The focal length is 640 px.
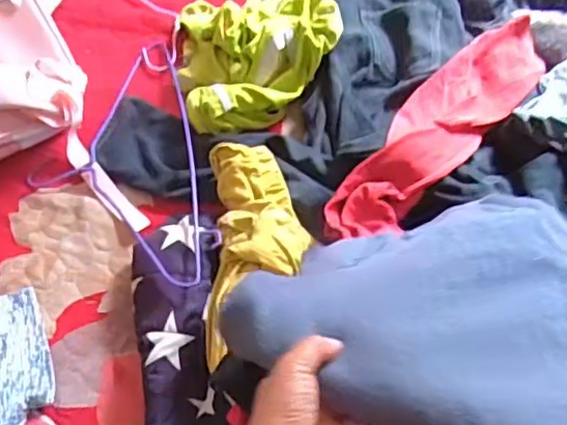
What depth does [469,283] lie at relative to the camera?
0.522 m

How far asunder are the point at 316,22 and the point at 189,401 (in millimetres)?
530

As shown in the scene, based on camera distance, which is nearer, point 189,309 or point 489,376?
point 489,376

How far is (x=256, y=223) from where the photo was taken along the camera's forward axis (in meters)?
0.732

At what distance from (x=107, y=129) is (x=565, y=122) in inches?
24.00

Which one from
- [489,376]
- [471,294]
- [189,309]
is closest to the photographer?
[489,376]

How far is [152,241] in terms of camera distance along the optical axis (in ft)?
2.510

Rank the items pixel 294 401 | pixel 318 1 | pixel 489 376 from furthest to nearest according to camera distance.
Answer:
pixel 318 1, pixel 489 376, pixel 294 401

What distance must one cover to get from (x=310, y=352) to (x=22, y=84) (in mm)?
555

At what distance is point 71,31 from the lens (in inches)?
36.91

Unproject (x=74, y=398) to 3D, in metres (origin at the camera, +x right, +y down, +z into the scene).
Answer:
(-0.239, 0.212, 0.715)

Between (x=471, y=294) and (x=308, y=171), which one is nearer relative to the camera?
(x=471, y=294)

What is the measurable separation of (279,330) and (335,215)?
30.9cm

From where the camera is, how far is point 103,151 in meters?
0.857

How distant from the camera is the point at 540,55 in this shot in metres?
0.946

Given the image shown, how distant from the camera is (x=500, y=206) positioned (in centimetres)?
62.2

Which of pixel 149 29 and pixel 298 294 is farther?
pixel 149 29

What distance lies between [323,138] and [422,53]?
0.179m

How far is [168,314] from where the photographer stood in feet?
2.317

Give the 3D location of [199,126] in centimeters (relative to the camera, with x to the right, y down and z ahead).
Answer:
(-11.2, -11.4, 84.1)

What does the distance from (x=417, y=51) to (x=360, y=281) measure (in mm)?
454

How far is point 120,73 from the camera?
91.8 cm

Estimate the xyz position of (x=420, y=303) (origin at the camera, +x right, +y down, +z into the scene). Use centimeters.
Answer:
(10.3, 6.9, 49.5)
